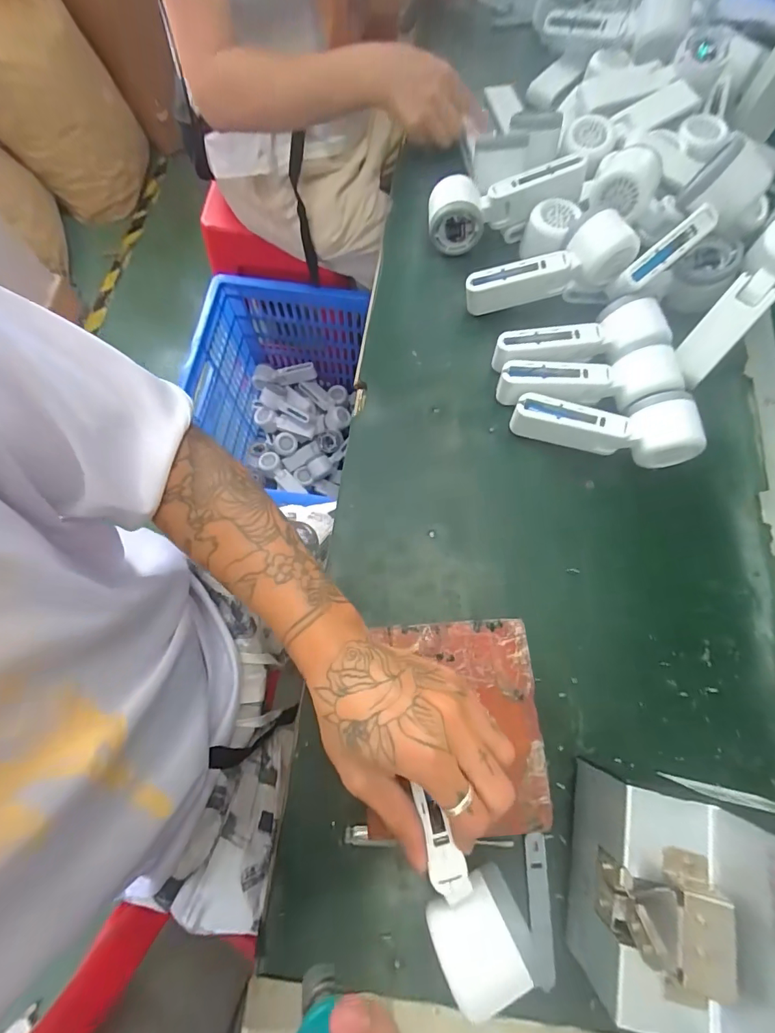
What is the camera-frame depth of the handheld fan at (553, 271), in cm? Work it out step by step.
Opposite edges: (469, 313), (635, 232)
Real span across the line of sight ≈ 19.1 cm
Apparent span = √((635 - 469)² + (313 - 232)²) = 185 px
Focal length ≈ 440 px
Distance = focal length × real span / apparent span = 440 × 19.1 / 185 = 45.4 cm
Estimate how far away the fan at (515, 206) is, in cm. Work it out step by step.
Opposite edges: (427, 217), (582, 190)
Real span across the line of sight ≈ 17.2 cm
Apparent span = √((582 - 427)² + (217 - 190)²) = 157 px
Distance = focal length × real span / apparent span = 440 × 17.2 / 157 = 48.2 cm
